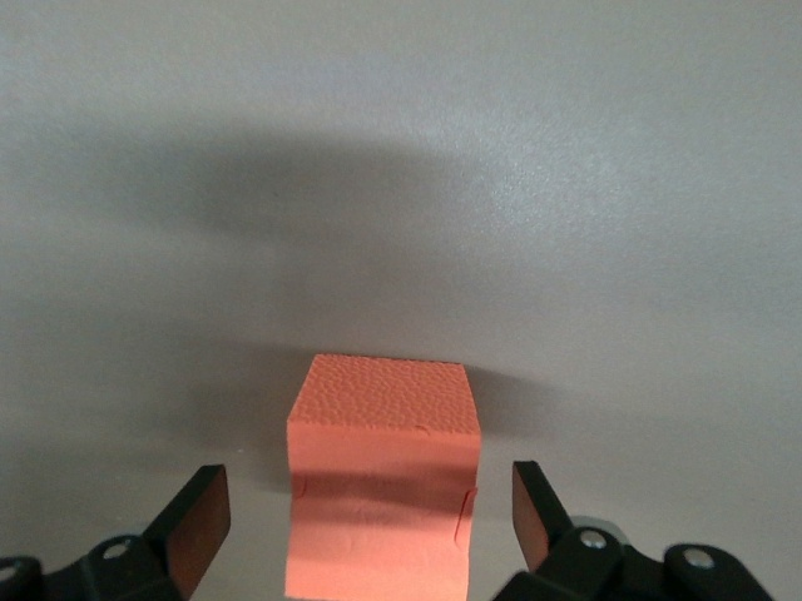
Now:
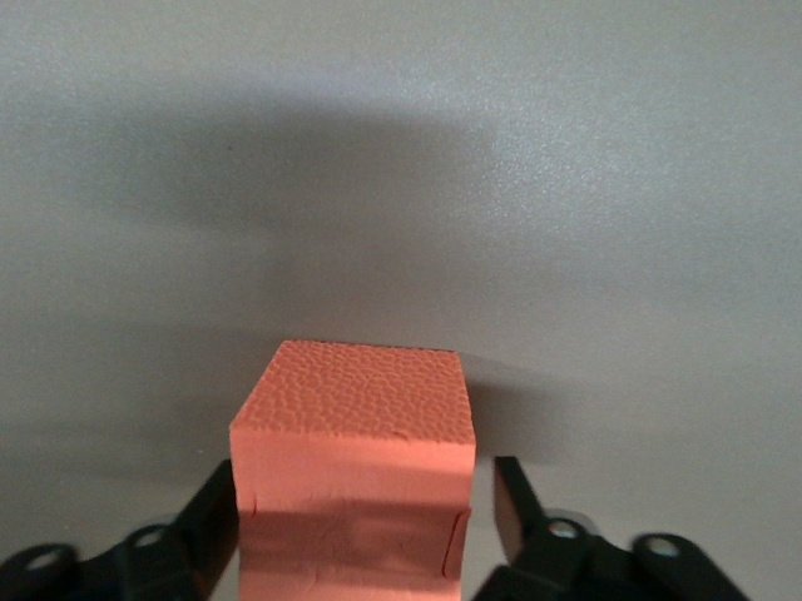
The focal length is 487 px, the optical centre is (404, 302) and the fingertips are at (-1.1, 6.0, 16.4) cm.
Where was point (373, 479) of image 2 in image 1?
[400, 460]
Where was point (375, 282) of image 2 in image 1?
[386, 302]
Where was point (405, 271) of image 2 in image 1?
[413, 294]
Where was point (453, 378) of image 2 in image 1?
[460, 385]
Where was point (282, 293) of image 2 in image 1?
[300, 308]
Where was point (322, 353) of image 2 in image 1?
[350, 365]
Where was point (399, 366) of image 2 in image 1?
[414, 375]
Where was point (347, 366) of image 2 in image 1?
[372, 375]
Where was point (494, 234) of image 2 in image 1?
[492, 265]
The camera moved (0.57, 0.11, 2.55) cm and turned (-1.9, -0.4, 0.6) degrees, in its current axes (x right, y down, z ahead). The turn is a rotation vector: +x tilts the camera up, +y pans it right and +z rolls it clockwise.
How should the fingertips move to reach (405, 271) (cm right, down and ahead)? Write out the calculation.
Same point in image 1: (413, 294)
Lens distortion: small, but the parallax is too slight for a reliable depth
Depth by eye ≈ 15.7 cm
Right of the camera = (x − centre x) × depth / focal length = (405 − 404) × 15.7 / 487 = 0.0 cm
Down from the camera = (y − centre y) × depth / focal length = (271 − 302) × 15.7 / 487 = -1.0 cm
Offset = (right, down, depth) − fingertips = (0.0, -1.0, 15.7) − (-1.1, 6.0, 16.4) = (1.1, -7.0, -0.7) cm
Between the fingers? no
